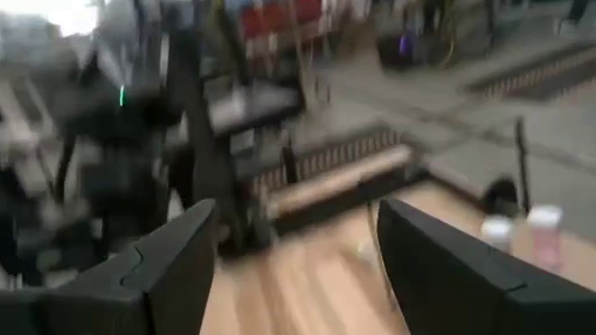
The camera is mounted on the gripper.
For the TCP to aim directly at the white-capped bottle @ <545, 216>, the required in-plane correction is 270 mm right and 138 mm down.
